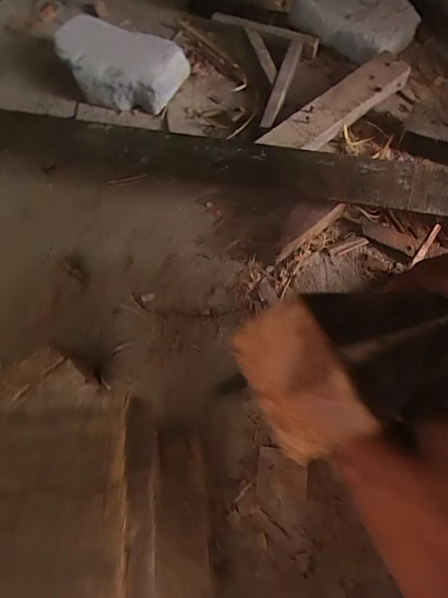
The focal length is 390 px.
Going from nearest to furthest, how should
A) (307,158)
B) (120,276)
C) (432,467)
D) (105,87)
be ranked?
(432,467) < (307,158) < (120,276) < (105,87)

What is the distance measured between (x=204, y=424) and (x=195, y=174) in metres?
0.339

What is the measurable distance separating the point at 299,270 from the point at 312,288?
34mm

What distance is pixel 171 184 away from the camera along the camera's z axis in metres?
0.574

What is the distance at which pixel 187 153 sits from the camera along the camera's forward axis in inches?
21.02

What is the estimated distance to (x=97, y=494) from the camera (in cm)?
13.3

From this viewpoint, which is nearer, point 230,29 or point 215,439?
point 215,439

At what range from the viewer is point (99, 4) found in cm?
73.6

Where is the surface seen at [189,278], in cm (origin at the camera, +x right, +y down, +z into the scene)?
(-5.1, -3.1, 56.6)

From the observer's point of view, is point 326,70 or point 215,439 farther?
point 326,70

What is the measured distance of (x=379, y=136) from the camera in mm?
643

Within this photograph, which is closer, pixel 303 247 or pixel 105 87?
pixel 303 247

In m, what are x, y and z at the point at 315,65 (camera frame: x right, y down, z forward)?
(0.164, -0.421, 0.697)

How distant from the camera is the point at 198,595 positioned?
1.346 feet

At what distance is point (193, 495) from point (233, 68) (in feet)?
2.231

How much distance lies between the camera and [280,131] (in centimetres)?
60.5

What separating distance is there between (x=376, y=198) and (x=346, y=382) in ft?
1.473

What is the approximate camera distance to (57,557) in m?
0.130

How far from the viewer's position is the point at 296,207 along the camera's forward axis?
56.1 centimetres

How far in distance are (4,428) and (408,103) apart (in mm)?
751

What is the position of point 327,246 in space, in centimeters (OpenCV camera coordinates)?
(15.5, -7.8, 57.7)

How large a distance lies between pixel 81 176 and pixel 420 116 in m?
0.551

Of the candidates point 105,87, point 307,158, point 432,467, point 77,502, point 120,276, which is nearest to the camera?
point 77,502
